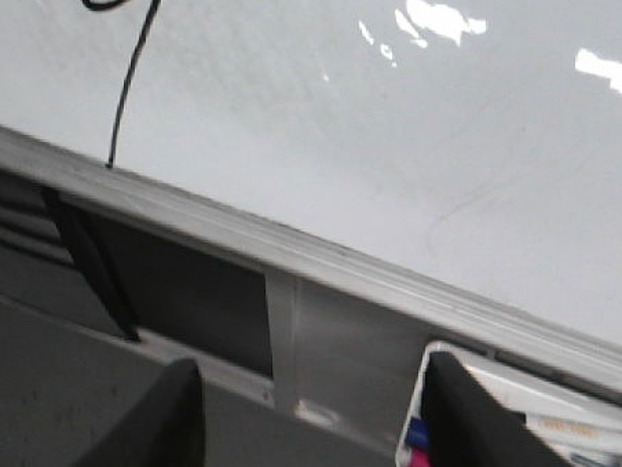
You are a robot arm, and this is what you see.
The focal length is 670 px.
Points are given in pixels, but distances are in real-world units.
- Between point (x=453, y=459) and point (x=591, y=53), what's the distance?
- 19.6 centimeters
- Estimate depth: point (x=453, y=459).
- 9.3 centimeters
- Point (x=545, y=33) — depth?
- 24.6 centimeters
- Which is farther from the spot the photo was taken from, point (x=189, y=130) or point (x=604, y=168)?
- point (x=189, y=130)
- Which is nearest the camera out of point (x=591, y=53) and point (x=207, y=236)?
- point (x=591, y=53)
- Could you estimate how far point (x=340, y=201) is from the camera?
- 29.2 centimeters
